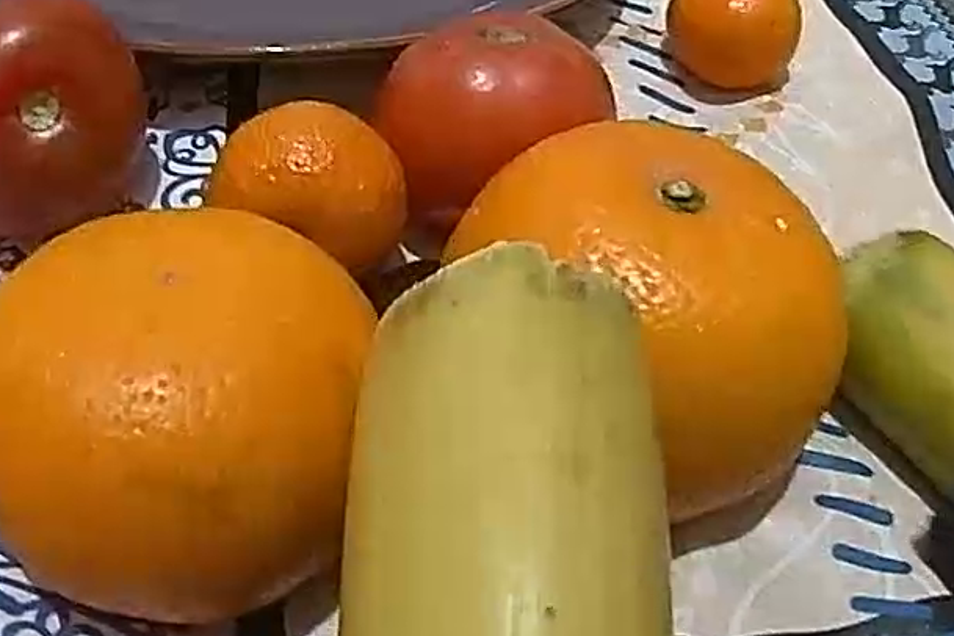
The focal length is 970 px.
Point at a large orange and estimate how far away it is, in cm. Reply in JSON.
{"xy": [716, 249], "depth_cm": 13.4}
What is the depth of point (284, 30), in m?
0.216
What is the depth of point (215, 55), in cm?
18.4
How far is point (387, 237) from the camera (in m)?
0.169
